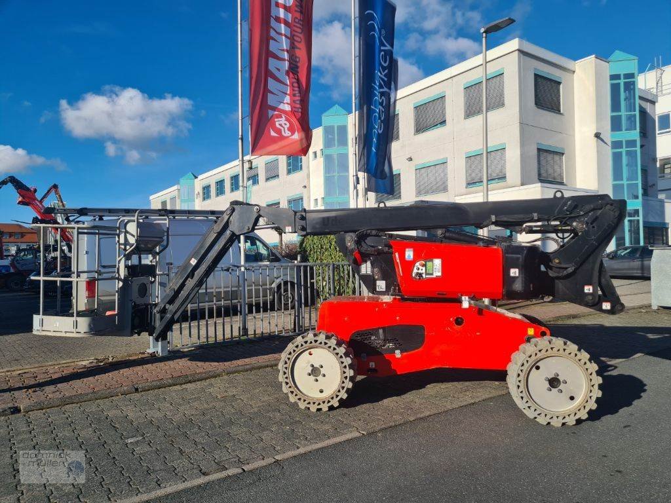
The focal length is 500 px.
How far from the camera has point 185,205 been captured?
6056 cm

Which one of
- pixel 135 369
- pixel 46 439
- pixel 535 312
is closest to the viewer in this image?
pixel 46 439

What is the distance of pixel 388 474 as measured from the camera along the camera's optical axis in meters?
3.86

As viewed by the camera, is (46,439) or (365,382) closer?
(46,439)

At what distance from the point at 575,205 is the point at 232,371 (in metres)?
4.86

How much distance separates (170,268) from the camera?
822 cm

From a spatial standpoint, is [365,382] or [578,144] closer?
[365,382]

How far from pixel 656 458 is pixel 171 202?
213 ft

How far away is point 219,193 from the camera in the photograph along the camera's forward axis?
52156 millimetres

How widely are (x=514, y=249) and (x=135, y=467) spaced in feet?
14.0

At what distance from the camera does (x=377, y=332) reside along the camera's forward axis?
224 inches

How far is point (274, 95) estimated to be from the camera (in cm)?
1183

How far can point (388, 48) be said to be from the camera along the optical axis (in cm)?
1377

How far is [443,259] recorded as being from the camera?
17.8 feet

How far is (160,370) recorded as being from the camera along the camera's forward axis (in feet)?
23.1

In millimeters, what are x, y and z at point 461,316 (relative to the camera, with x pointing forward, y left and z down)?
(5418, -1365, 705)

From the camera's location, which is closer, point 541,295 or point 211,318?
point 541,295

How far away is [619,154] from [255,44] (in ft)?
80.9

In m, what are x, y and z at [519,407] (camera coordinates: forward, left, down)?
(4.91, -1.81, 1.52)

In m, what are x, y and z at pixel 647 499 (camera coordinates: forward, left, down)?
(3.42, -2.13, 1.70)

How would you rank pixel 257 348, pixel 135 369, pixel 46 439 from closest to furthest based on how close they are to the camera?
1. pixel 46 439
2. pixel 135 369
3. pixel 257 348

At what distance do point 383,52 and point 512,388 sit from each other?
1103 centimetres

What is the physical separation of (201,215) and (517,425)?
5530 millimetres
